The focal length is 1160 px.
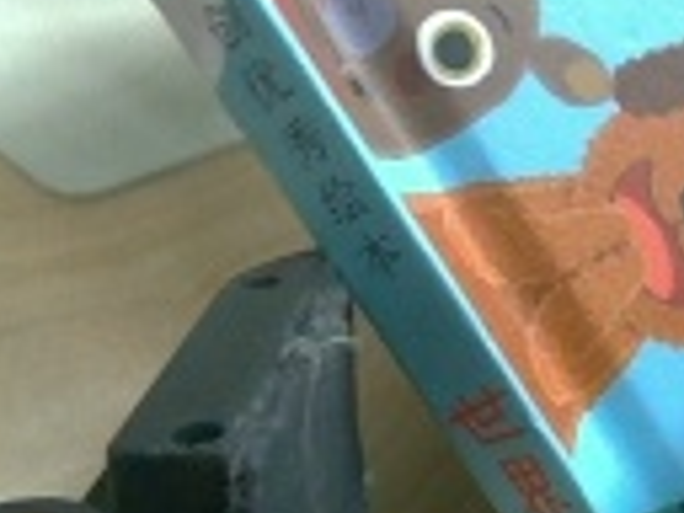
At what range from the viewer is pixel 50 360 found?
8.95 inches

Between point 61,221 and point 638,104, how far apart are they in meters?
0.18

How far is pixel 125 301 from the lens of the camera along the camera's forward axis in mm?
246

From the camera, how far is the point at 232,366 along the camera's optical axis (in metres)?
0.08

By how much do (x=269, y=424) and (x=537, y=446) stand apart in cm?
4.1

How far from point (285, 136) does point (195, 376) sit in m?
0.02

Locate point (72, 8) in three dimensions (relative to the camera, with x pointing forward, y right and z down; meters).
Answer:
(0.327, -0.070, -0.066)

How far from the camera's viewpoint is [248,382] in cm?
8.1

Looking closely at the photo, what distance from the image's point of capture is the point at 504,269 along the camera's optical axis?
0.10m

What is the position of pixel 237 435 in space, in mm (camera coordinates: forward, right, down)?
(74, -6, 11)

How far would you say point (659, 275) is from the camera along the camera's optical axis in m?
0.11

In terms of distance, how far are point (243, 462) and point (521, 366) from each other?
4.6cm

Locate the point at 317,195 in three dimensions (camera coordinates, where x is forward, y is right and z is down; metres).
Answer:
(0.095, -0.002, -0.005)

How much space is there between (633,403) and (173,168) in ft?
0.61

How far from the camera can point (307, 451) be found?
0.09 meters

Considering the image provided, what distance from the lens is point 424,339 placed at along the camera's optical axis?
98 millimetres

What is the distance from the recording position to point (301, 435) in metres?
0.08
